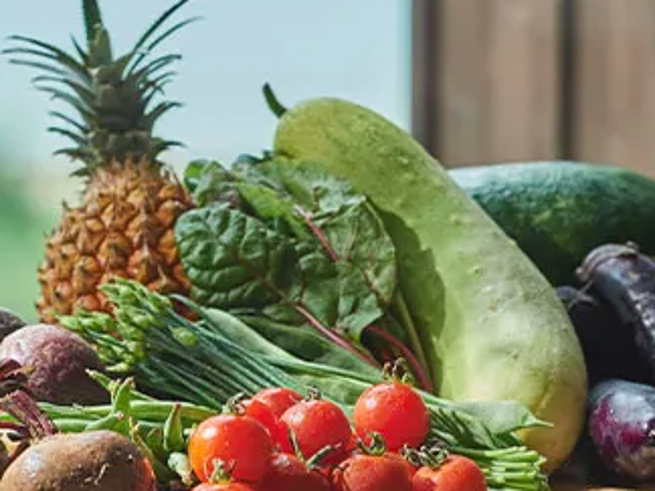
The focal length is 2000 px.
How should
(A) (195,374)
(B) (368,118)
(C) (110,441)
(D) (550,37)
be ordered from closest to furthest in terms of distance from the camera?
(C) (110,441)
(A) (195,374)
(B) (368,118)
(D) (550,37)

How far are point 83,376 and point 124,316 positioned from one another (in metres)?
0.10

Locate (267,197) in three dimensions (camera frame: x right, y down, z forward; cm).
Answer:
(-7, -6, 246)

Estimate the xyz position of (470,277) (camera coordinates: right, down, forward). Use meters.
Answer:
(0.17, 0.04, 2.39)

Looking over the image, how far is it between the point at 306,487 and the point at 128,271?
2.01 feet

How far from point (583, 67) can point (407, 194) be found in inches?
74.1

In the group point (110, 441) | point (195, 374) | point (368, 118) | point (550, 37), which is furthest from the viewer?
point (550, 37)

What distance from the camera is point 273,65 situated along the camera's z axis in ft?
15.8

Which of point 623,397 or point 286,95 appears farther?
point 286,95

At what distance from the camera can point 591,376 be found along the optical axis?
7.86 ft

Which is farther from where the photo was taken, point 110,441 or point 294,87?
point 294,87

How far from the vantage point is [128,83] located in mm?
2538

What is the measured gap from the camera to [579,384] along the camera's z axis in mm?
2235

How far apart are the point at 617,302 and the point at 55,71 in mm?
764

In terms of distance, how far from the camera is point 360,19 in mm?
4752

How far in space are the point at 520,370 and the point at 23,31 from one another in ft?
9.44

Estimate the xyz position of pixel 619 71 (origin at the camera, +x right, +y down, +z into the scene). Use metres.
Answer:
(0.62, -0.37, 4.28)

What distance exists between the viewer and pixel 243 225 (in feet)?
7.86

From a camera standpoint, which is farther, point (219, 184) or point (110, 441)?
point (219, 184)

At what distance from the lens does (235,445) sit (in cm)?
184

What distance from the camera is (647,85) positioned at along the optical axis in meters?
4.26

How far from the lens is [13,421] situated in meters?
1.96

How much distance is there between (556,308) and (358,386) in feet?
0.90
